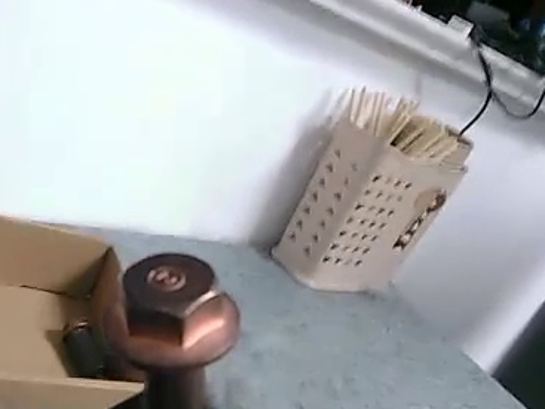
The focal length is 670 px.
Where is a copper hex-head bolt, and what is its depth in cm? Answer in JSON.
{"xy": [178, 299], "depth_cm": 10.1}
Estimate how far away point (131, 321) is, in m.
0.103
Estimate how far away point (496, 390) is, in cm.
65.9
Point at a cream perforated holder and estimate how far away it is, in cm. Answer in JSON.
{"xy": [369, 217], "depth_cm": 61.8}
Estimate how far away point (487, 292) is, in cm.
87.2
